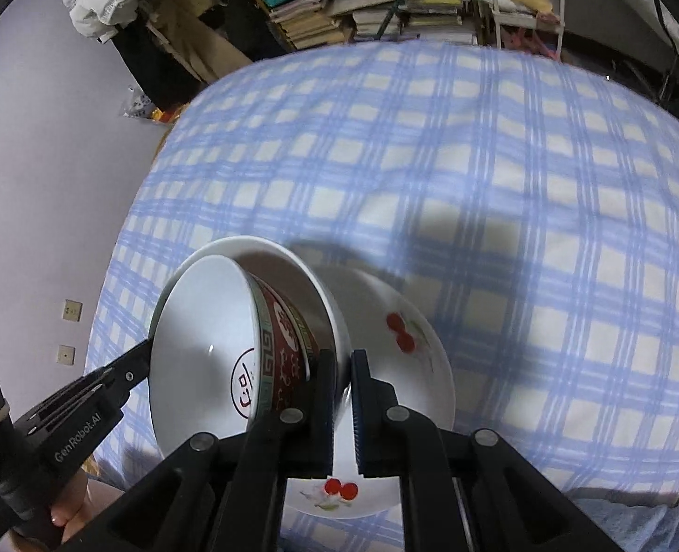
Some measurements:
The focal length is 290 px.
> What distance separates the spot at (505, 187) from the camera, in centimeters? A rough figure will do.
19 centimeters
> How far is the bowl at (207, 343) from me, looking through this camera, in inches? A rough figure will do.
6 inches
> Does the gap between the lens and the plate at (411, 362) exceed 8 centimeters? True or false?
true
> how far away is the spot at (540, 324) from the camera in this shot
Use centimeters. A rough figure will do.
16 centimeters
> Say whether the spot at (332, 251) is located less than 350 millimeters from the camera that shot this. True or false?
true
